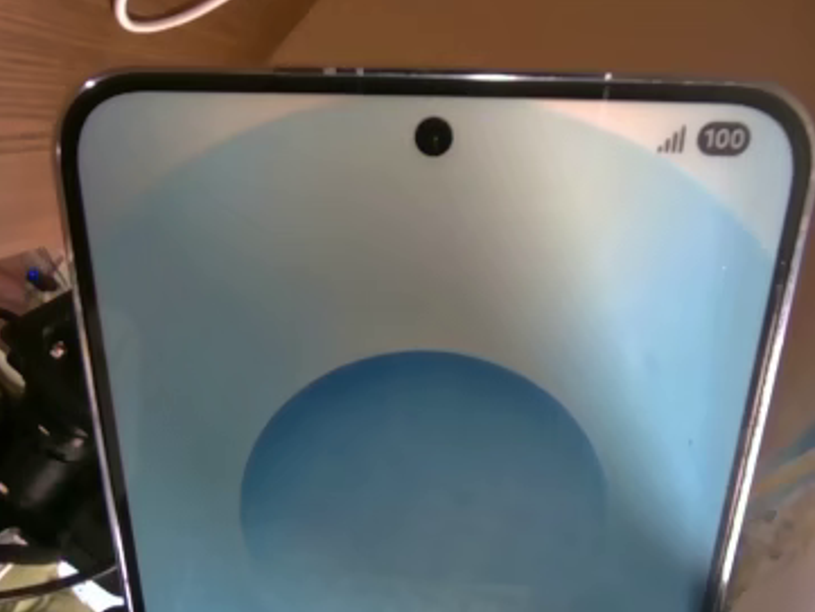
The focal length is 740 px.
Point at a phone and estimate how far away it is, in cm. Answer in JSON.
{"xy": [434, 274], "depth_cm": 7.2}
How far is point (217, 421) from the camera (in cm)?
7.8
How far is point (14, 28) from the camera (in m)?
0.432
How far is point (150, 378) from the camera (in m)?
0.077
